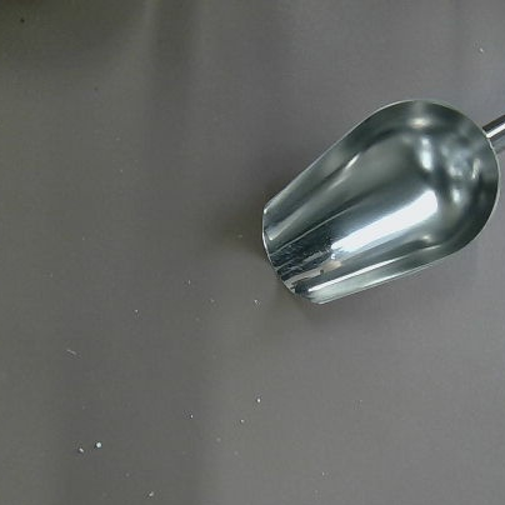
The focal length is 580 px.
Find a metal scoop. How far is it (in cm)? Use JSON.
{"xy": [385, 206], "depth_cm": 35.4}
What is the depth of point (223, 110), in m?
0.375
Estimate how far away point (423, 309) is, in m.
0.376
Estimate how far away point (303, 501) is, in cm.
36.5
